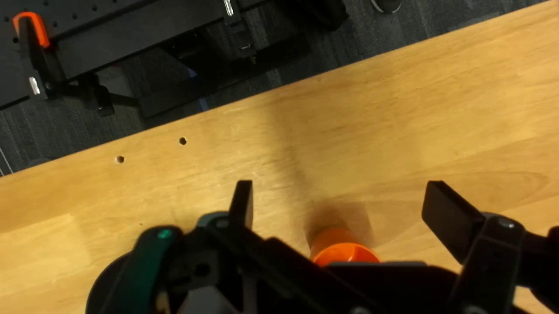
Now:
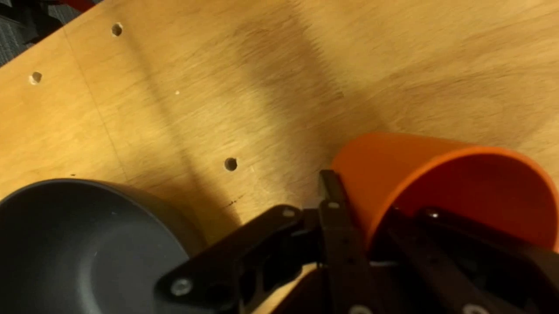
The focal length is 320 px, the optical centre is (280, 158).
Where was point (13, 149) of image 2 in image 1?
[97, 202]
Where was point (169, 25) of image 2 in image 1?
[218, 145]
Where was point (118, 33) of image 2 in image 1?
[183, 143]
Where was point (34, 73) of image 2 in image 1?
[118, 156]
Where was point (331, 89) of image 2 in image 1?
[308, 197]
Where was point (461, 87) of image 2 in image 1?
[371, 207]
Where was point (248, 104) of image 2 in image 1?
[261, 198]
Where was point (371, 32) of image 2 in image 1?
[332, 171]
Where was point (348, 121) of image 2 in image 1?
[314, 215]
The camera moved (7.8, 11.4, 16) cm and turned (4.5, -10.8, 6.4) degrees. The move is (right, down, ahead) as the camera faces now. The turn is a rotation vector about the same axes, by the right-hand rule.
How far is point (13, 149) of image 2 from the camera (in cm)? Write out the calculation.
Match in image 1: (97, 202)
Lens distortion: small
Corrected for the turn = (97, 202) rotated by (-4.5, 10.8, -6.4) degrees = (175, 239)
Shift in x = 175 - 13 = 162 px
Pixels from centre = 175 - 280 = -105 px
Depth = (focal length * move right - pixels from centre * move ahead) / shift = (320 * 7.8 - (-105) * 16) / 162 = (2496 - (-1680)) / 162 = 4176 / 162 = 25.8 cm
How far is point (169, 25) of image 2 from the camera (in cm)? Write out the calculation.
Match in image 1: (218, 145)
Lens distortion: small
Corrected for the turn = (218, 145) rotated by (-4.5, 10.8, -6.4) degrees = (279, 174)
Shift in y = 174 - 25 = 149 px
Pixels from centre = 174 - 158 = 16 px
Depth = (focal length * move down - pixels from centre * move ahead) / shift = (320 * 11.4 - 16 * 16) / 149 = (3648 - 256) / 149 = 3392 / 149 = 22.8 cm
